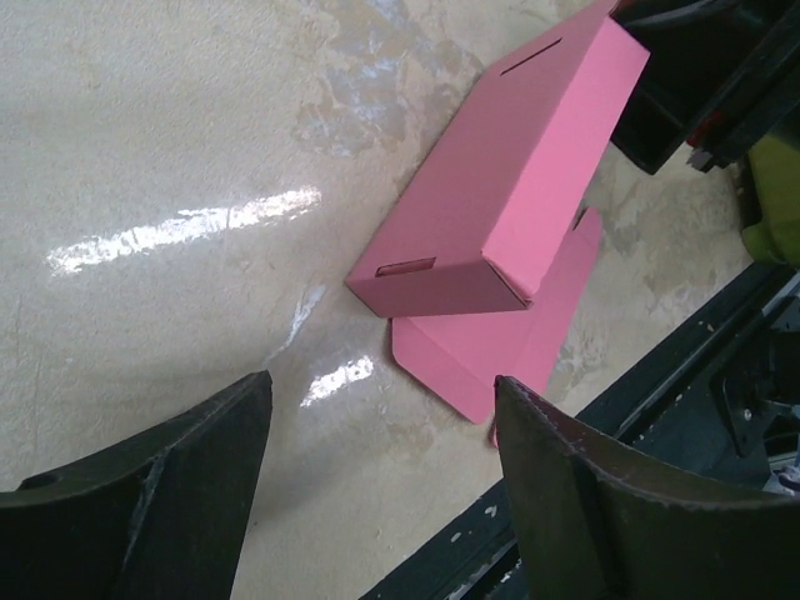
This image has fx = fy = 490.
Input: To reach where the paper box at (x=456, y=353) sits, must the pink box at (x=468, y=243) move closer to the camera or farther from the camera?
Output: farther
Input: Is the paper box at (x=456, y=353) located up or down from the pink box at (x=468, y=243), as seen in the picture?
Output: down
Input: Should the gripper move to the right or to the left in order to line up with the paper box at (x=456, y=353)?
Output: right
